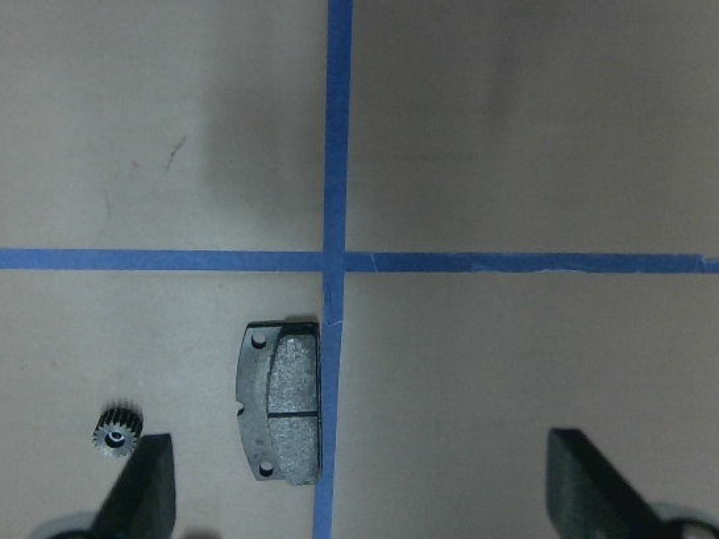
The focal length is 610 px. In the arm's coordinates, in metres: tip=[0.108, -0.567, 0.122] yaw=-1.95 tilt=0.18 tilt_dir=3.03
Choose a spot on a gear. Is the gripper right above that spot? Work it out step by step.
Gear: at (116, 434)
Where the gripper would land: (323, 270)
Offset right in the picture ≈ -0.105 m
Offset up in the picture ≈ -0.083 m
Picture right, in the arm's axes = (cos(yaw), sin(yaw)) = (cos(-1.95), sin(-1.95)) = (-0.370, -0.929)
Picture up, in the arm's axes = (-sin(yaw), cos(yaw)) = (0.929, -0.370)
Move = offset right × picture right + offset up × picture up = -0.105 × (-0.370, -0.929) + (-0.083) × (0.929, -0.370) = (-0.038, 0.128) m
Goal = tip + move = (0.108, -0.567) + (-0.038, 0.128) = (0.070, -0.439) m
Length of the move = √((-0.038)² + 0.128²) = 0.134 m
Lined up (within 0.02 m)? 0.134 ≥ 0.02, so no
